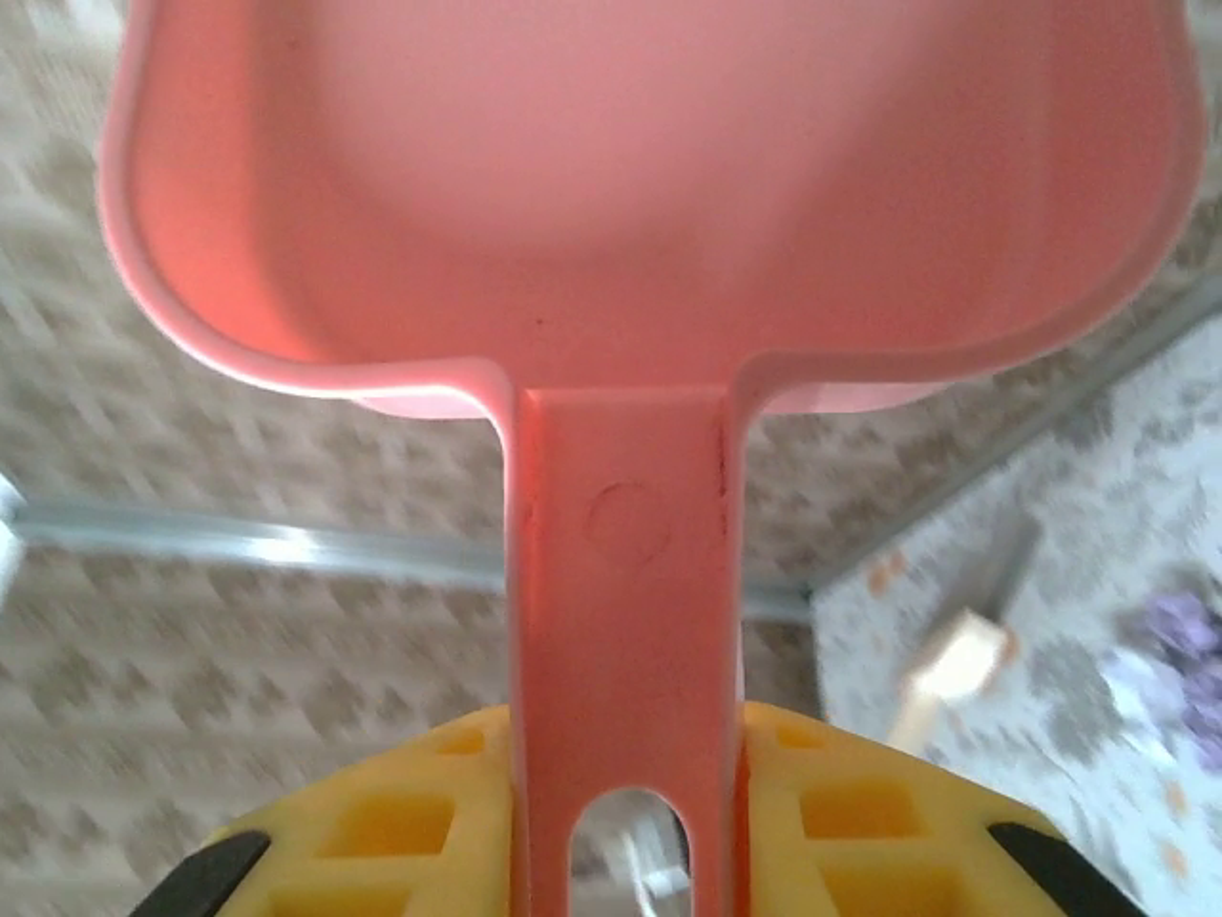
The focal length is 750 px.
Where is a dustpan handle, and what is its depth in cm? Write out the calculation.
Location: (625, 478)
Endpoints: (512, 653), (737, 653)
Apparent span = 737 - 512 = 225 px
Physical span ≈ 2.3 cm
Distance from the camera = focal length · physical span / apparent span = 750 · 2.3 / 225 = 7.7 cm
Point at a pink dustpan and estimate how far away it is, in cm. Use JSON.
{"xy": [600, 228], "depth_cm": 12.6}
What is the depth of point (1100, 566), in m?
0.527
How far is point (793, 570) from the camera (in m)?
0.976
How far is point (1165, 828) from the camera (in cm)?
45.5
